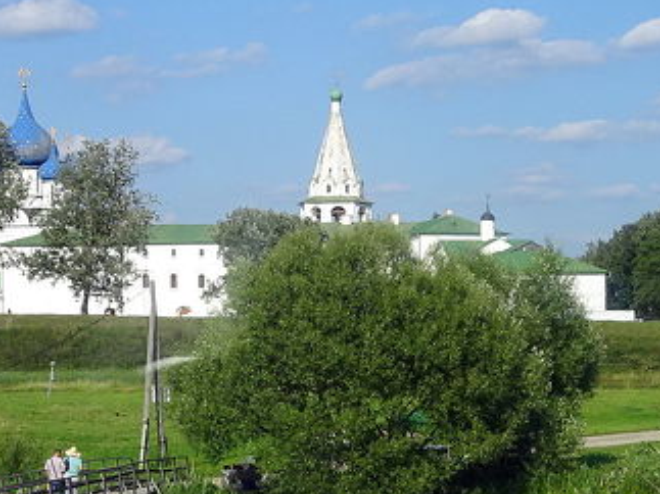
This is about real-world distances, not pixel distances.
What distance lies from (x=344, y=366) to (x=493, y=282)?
10836mm

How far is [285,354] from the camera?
43082mm

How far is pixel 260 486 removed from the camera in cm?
4503

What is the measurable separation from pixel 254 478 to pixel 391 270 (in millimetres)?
7503

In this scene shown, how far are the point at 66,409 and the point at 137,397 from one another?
766cm

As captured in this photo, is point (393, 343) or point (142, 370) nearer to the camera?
point (393, 343)

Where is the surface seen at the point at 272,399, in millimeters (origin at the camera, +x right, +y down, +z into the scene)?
(-1629, 4334, 42983)

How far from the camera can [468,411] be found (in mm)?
42992

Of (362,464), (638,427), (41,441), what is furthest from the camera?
(638,427)

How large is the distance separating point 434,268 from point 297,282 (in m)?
5.66

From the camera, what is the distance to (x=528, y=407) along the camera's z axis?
1747 inches

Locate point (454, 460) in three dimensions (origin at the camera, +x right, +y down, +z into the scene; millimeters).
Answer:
(3537, 6056, 42763)

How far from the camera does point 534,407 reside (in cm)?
4472

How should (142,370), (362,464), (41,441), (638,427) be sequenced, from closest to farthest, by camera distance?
(362,464)
(41,441)
(638,427)
(142,370)

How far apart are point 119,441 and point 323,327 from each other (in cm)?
1495

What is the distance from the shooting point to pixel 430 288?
44.9 metres

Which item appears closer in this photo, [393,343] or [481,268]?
[393,343]

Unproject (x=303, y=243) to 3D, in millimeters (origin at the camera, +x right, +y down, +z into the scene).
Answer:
(-809, -88, 46218)

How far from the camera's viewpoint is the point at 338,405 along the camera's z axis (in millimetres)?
42236

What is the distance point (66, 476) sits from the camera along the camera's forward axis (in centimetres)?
3847

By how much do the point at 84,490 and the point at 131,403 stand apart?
3005 cm

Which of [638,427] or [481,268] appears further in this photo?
[638,427]

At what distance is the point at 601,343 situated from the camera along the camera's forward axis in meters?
53.7
